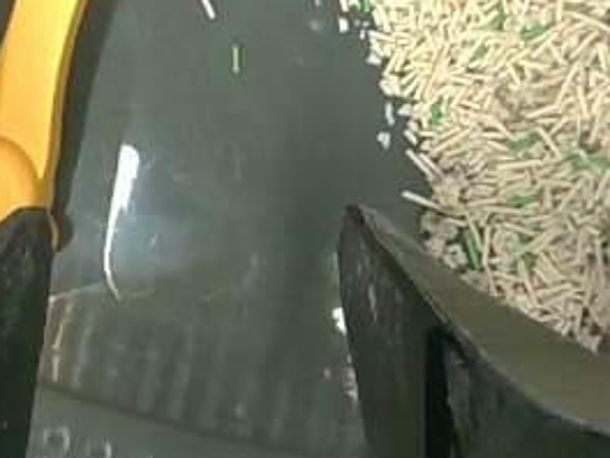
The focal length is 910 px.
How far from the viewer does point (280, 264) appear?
270 mm

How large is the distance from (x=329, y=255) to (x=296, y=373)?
0.036 metres

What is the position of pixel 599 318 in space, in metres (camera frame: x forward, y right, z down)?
(0.272, 0.083, 0.024)

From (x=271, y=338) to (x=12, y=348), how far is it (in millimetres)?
153

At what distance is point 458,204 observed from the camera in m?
0.269

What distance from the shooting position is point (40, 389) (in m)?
0.206

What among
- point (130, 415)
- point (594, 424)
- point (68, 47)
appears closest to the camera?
point (594, 424)

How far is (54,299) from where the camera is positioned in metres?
0.271

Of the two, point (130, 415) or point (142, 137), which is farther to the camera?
point (142, 137)

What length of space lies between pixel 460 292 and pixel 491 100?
0.162 meters

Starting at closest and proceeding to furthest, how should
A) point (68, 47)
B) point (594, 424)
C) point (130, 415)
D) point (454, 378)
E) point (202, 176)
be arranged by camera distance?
point (594, 424) → point (454, 378) → point (130, 415) → point (68, 47) → point (202, 176)

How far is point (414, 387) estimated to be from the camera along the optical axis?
109 mm

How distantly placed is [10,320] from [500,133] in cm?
17.9

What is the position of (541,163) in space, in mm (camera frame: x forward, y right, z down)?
(267, 67, -19)

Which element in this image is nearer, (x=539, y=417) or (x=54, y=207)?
(x=539, y=417)

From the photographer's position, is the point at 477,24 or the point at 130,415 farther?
the point at 477,24

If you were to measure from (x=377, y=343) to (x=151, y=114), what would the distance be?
156 mm

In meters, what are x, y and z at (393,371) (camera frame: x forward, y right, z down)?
(0.119, 0.011, 0.018)

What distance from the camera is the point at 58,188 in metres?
0.268

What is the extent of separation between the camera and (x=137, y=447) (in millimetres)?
207

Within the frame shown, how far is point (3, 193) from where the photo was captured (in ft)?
0.807

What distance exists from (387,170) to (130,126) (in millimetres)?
77

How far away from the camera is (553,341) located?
0.099 metres
